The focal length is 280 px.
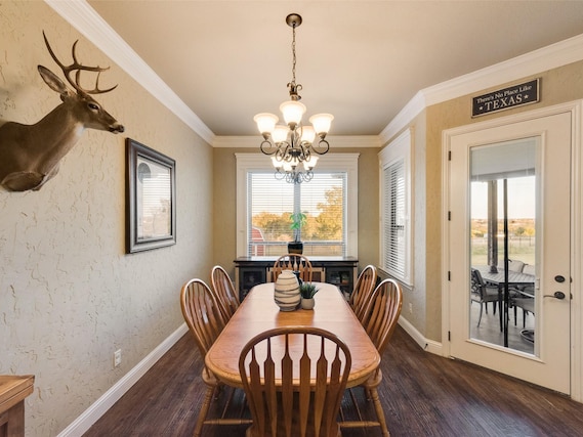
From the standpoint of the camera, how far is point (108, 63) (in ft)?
6.75

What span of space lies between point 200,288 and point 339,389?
1.28 metres

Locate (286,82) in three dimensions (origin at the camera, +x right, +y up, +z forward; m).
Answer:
(-0.05, 1.31, 2.72)

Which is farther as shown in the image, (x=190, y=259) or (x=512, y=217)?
(x=190, y=259)

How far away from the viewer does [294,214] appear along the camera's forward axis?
4.60 metres

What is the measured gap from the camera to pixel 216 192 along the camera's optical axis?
4589mm

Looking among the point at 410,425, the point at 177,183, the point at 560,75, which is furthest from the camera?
the point at 177,183

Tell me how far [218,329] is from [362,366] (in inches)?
47.6

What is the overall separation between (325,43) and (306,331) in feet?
6.73

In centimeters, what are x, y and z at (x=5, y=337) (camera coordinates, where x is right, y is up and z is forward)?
(-137, -57, 133)

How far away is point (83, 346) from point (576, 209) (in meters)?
3.65

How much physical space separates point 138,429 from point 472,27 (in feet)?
11.7

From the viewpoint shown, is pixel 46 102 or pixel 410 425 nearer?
pixel 46 102

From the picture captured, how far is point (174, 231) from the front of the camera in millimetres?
3090

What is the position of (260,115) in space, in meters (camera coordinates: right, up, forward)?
(-0.22, 0.73, 2.00)

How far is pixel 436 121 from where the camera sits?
293 cm

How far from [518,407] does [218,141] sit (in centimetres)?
459

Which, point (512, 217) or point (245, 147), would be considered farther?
point (245, 147)

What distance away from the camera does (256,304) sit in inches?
89.7

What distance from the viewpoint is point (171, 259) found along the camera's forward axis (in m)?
3.08

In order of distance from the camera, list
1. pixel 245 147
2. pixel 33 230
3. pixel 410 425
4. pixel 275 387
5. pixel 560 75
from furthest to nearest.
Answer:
pixel 245 147
pixel 560 75
pixel 410 425
pixel 33 230
pixel 275 387

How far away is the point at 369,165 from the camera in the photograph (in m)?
4.60

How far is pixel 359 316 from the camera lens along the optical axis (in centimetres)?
242
